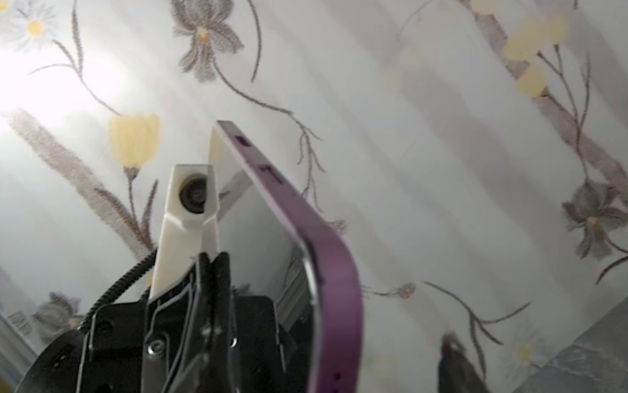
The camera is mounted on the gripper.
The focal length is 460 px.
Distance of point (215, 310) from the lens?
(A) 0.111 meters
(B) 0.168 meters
B
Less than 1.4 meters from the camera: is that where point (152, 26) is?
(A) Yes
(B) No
A
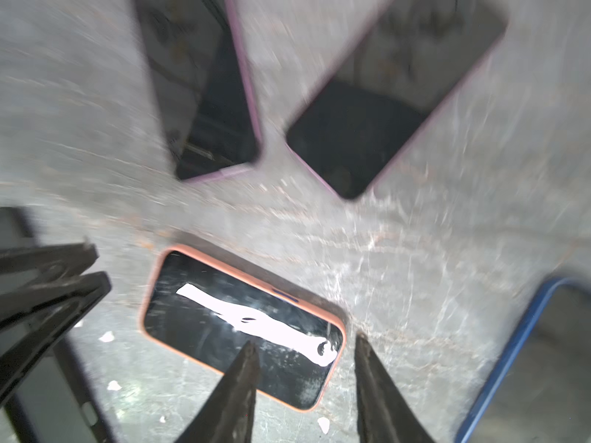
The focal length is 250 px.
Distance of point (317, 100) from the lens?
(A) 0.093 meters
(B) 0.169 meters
B
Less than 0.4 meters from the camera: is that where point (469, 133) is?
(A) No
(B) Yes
B
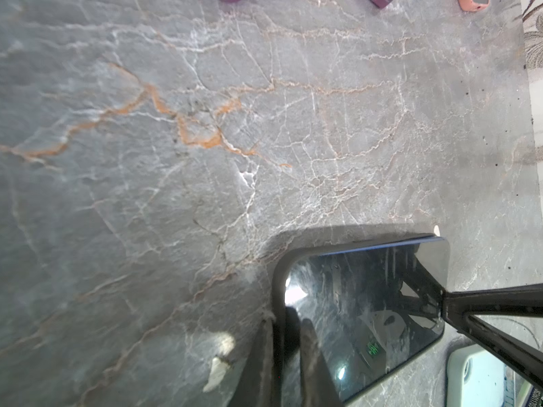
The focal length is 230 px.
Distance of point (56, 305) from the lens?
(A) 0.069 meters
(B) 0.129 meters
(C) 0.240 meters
A
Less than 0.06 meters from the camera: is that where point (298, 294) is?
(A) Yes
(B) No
B
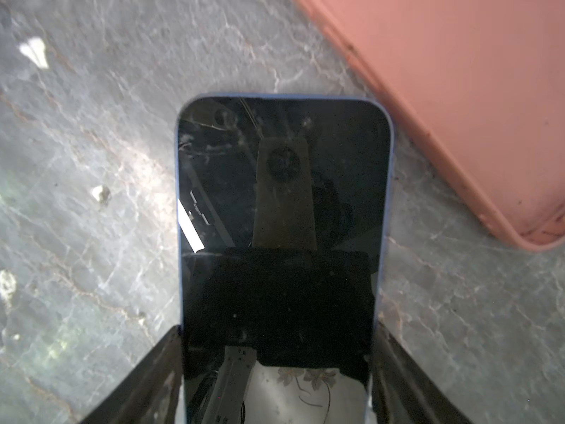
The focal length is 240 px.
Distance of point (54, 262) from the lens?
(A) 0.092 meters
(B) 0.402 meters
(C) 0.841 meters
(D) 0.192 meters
A
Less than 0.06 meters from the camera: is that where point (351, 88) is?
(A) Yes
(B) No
B
